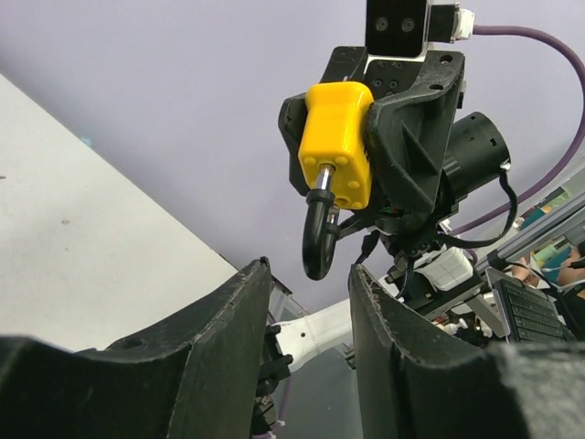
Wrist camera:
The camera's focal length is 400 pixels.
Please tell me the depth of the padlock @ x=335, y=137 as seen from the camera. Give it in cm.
14.6 cm.
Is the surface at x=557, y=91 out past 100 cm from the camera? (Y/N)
N.
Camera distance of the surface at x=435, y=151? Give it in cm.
20.7 cm.
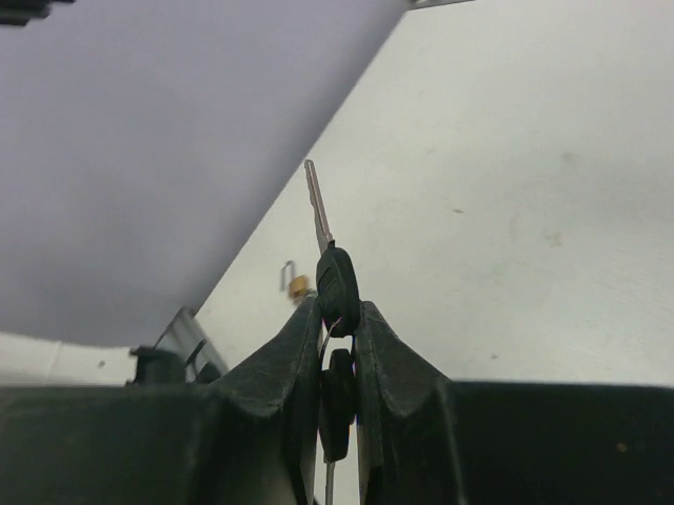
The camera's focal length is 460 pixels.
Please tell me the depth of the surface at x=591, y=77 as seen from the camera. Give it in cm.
49.6 cm.
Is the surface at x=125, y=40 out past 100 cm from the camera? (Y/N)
N.
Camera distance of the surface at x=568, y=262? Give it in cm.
41.3 cm.
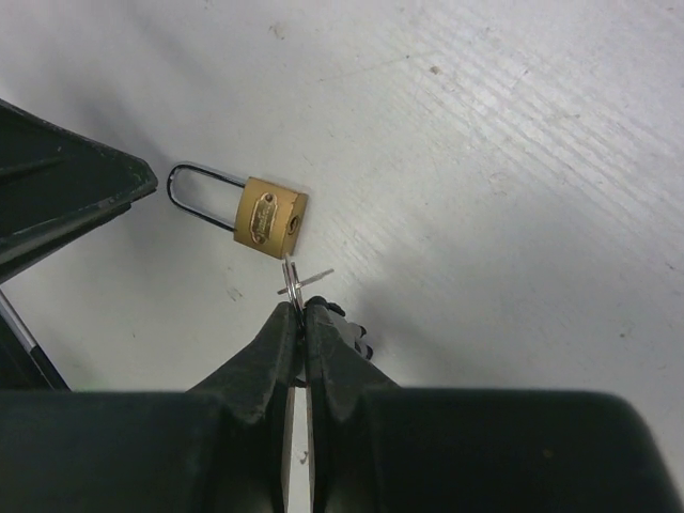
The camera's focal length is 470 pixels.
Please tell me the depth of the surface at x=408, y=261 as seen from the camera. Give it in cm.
18.6 cm.
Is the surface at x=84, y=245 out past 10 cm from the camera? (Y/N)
Y.
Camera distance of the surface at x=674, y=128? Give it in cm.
14.9 cm.
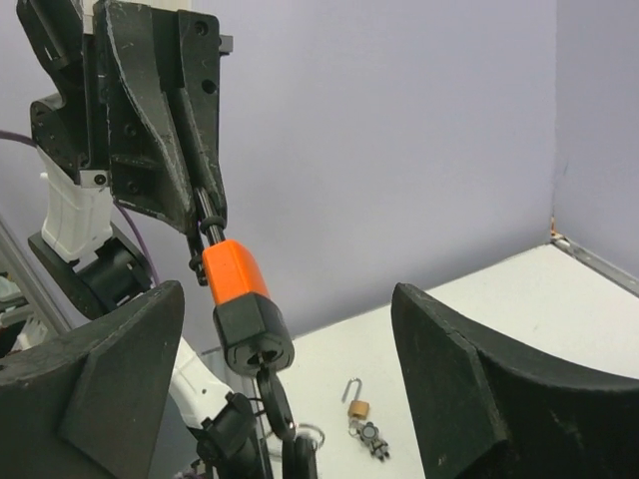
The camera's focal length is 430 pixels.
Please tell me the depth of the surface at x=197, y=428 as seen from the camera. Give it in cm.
57.4 cm.
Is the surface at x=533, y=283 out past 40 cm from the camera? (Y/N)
Y.
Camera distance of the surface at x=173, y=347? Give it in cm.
13.5 cm.
